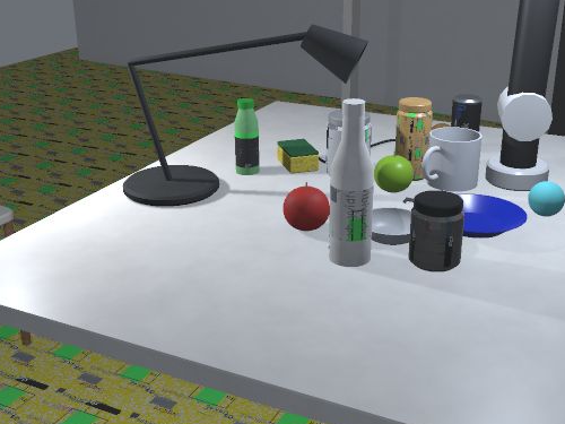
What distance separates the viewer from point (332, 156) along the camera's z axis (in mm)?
1397

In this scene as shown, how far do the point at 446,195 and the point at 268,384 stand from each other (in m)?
0.401

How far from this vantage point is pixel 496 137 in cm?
164.1

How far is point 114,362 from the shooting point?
2393 mm

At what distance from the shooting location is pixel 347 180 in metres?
1.041

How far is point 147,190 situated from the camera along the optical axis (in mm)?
1323

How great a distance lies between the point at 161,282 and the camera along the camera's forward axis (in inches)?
41.53

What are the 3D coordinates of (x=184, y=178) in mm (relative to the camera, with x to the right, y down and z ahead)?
(-174, -60, 1378)

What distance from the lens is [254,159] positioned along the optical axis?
1.433m

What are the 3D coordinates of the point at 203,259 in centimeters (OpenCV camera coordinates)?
(-11.3, 6.8, 111.7)

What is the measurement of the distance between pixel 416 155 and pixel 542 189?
9.54 inches

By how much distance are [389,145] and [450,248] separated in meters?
0.574

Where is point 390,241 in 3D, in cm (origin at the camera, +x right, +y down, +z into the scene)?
(15.8, 4.3, 112.7)

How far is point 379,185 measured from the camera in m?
1.343

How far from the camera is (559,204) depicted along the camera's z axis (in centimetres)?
121.9
